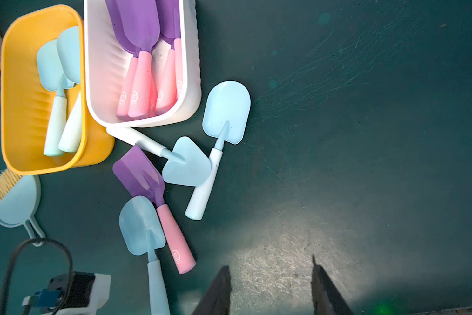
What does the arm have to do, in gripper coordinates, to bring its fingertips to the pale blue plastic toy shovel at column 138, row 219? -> 21.2 centimetres left, 14.8 centimetres down, 21.1 centimetres forward
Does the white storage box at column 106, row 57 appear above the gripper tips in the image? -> yes
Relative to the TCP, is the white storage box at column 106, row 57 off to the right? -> no
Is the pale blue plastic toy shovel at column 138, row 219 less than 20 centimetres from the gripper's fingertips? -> no
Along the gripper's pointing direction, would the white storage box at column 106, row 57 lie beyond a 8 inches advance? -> yes
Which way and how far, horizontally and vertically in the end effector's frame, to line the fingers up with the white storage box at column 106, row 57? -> 26.2 centimetres left, 7.4 centimetres up
